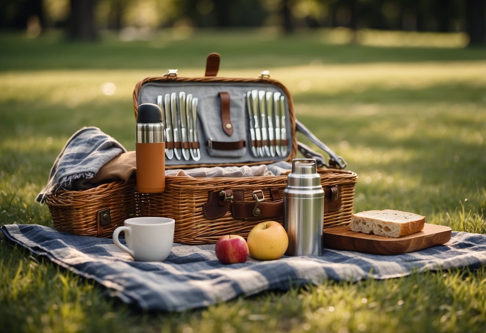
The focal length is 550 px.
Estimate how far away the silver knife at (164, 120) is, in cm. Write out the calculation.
Edges: (158, 95), (166, 142)
True size across the view ≈ 31.8 cm
Apparent size = √((166 − 158)² + (142 − 95)²) = 48 px
Depth = focal length × true size ÷ apparent size = 550 × 31.8 ÷ 48 = 364.4 cm
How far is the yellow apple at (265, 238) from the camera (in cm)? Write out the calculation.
Edges: (246, 240), (288, 240)
True size across the view ≈ 20.9 cm
Apparent size = 288 − 246 = 42 px
Depth = focal length × true size ÷ apparent size = 550 × 20.9 ÷ 42 = 273.7 cm
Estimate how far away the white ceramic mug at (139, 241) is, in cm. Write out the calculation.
Edges: (112, 239), (173, 239)
True size across the view ≈ 30.0 cm
Apparent size = 173 − 112 = 61 px
Depth = focal length × true size ÷ apparent size = 550 × 30.0 ÷ 61 = 270.5 cm
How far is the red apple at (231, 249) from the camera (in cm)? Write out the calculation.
Edges: (214, 249), (248, 249)
True size across the view ≈ 16.5 cm
Apparent size = 248 − 214 = 34 px
Depth = focal length × true size ÷ apparent size = 550 × 16.5 ÷ 34 = 266.9 cm
